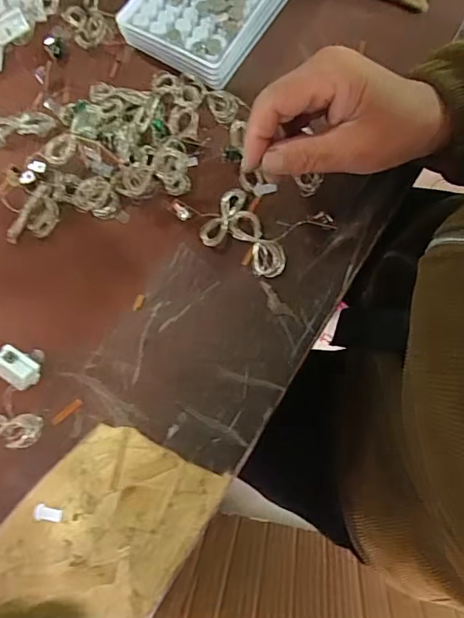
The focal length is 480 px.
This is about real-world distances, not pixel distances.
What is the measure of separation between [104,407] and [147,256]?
0.11 meters

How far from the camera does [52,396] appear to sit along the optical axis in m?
0.33

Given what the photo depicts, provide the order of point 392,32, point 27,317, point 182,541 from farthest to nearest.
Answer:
point 392,32
point 27,317
point 182,541

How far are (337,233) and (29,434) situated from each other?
241mm

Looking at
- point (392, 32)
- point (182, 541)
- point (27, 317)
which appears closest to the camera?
point (182, 541)

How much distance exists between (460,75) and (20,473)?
0.37 m

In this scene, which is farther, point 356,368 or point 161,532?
point 356,368

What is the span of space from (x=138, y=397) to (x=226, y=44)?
10.47 inches

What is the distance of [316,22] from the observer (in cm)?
37.8

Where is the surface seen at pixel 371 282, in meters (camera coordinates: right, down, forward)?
(0.115, -0.022, 0.393)

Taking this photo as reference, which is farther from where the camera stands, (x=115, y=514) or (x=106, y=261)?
(x=106, y=261)

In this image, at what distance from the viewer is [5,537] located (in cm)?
31.6

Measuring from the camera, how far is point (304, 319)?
1.081 ft

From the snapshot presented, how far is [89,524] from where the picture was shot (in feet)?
1.03

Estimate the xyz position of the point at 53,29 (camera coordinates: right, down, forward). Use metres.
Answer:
(-0.149, -0.233, 0.393)

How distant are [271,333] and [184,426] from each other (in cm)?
8.4

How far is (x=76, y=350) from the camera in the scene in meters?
0.34

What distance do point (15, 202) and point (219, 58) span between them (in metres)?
0.18

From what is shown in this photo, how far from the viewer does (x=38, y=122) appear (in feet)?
1.23

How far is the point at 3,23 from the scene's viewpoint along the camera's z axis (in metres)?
0.38

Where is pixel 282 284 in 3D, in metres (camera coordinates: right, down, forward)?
(0.036, -0.017, 0.335)

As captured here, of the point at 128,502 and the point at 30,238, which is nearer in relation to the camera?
the point at 128,502

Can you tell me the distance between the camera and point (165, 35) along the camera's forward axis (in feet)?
1.18
